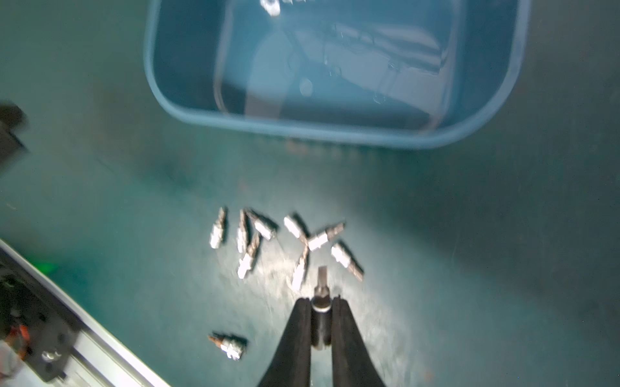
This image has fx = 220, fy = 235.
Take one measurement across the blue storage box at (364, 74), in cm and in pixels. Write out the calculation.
Real size: about 24.7 cm
Edges: (146, 74), (517, 74)
Size in the image = 517 - 146 = 371 px
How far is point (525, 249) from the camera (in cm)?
17.2
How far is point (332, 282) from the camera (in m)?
0.20
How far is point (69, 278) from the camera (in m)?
0.26
